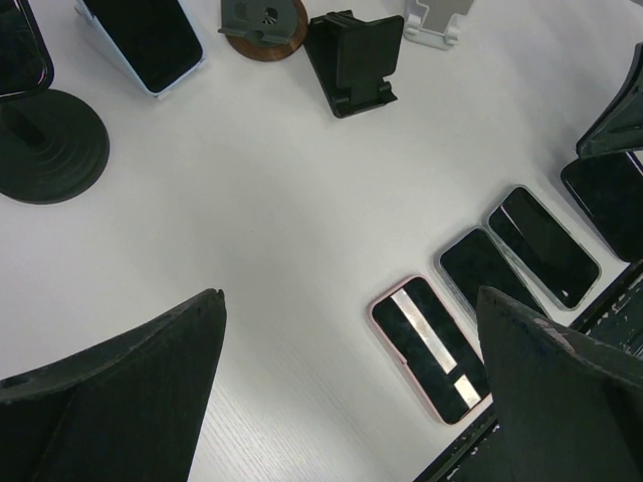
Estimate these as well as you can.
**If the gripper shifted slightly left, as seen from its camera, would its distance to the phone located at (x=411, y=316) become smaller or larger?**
Larger.

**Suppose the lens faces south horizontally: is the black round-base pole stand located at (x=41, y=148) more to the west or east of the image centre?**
East.

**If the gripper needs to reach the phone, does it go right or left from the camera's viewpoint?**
Right.

